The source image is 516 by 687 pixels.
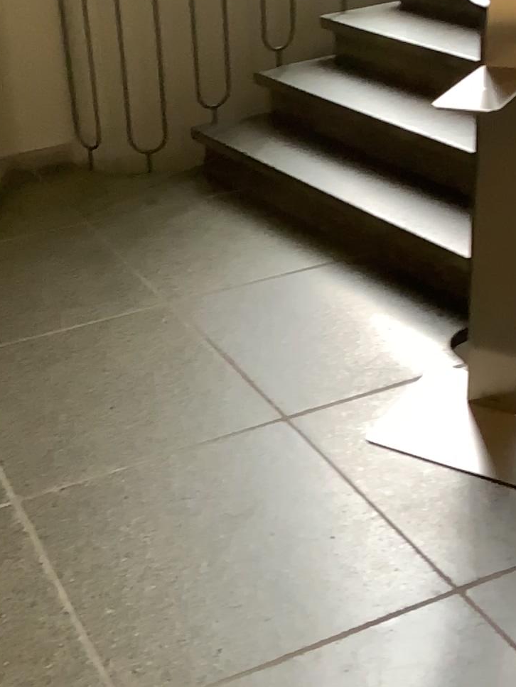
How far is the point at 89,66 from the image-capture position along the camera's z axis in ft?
14.3

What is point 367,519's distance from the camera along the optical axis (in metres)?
2.41

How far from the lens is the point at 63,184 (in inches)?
170

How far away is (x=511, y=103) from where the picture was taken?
2.37 meters

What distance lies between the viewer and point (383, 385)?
2888 mm

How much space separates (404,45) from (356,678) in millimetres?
2724

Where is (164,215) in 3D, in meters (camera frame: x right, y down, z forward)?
(-0.33, -0.45, 3.97)

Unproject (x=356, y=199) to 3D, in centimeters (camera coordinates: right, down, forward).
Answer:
(31, -45, 353)

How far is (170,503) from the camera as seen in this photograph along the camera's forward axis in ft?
8.13

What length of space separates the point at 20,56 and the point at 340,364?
6.58ft

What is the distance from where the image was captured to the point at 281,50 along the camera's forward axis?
472 centimetres

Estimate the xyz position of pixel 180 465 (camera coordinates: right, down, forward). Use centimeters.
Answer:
(-18, 28, 260)

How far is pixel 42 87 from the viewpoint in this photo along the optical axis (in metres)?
4.29

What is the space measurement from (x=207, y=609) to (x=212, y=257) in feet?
5.37

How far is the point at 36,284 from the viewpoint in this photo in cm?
348
